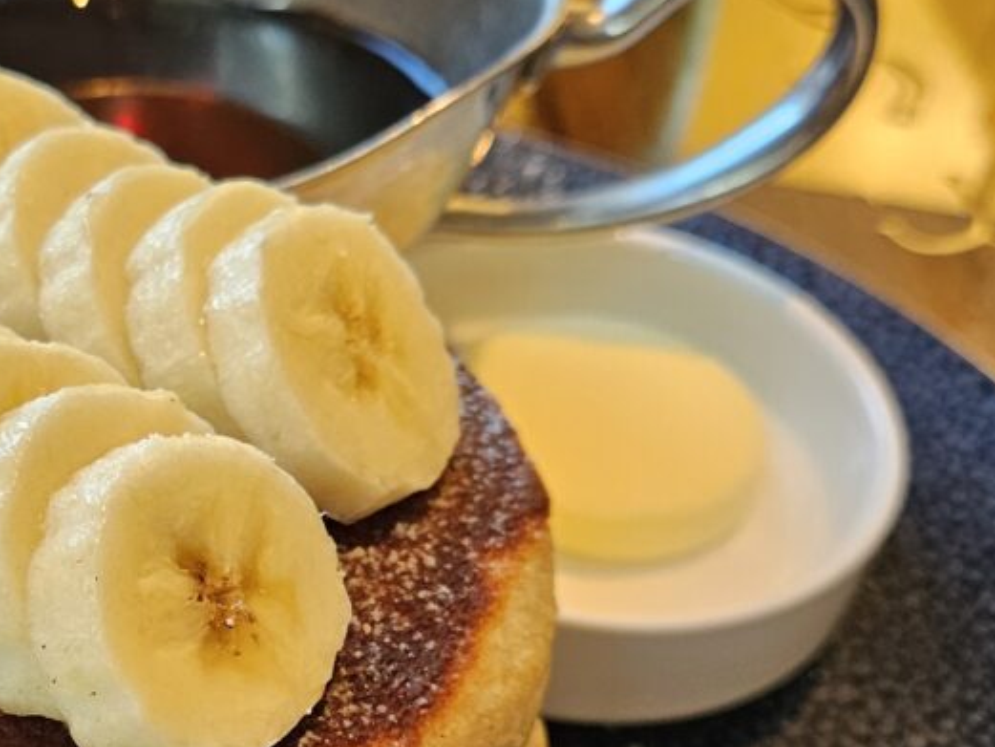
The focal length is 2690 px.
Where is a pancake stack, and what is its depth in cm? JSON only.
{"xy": [20, 654], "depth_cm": 26.0}
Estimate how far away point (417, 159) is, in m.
0.340
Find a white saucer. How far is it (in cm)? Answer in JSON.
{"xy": [791, 511], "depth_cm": 36.1}
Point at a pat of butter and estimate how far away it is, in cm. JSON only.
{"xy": [627, 440], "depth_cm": 35.6}
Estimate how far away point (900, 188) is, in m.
0.444
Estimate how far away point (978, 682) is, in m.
0.338
